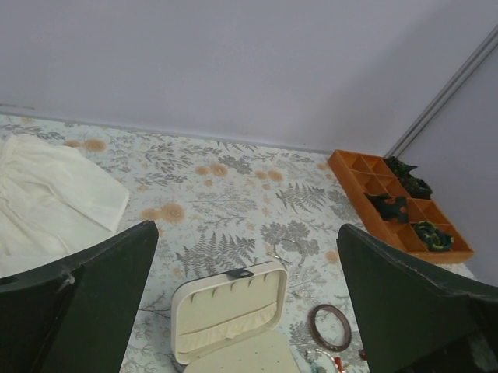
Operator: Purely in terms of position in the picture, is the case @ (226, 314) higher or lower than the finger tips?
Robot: Lower.
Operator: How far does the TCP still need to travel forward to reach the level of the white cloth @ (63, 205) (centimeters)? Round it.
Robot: 20 cm.
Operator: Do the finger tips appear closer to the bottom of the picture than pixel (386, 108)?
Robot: Yes.
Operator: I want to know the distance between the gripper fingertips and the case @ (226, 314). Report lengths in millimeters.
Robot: 284 mm.
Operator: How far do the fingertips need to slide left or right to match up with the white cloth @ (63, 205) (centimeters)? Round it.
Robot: Left 29 cm.
